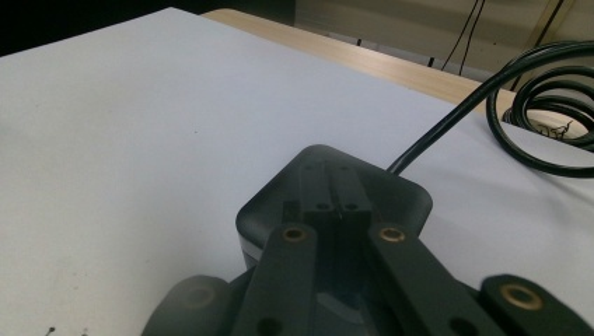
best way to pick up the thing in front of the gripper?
Grip the body, not the cable.
If I'm looking through this camera, how far away is point (45, 315)? Tell me briefly.
That's 14.1 cm.
Can you measure the box at pixel (409, 200) to point (45, 315)? Tell me briefly.
About 17.2 cm apart.
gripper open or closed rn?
The gripper looks closed, with its fingertips together.
what is distance of the box at pixel (409, 200) to the camera
Tell me briefly.
Maybe 11.5 cm.
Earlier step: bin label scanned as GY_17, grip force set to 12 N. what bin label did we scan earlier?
The scanned bin label was GY_17.
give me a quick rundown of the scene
A black, rounded-corner box-shaped object sits on a white surface just beyond the gripper fingers. A thick black cable runs from near it to a coil at the upper right. A light wood edge shows behind the white surface.
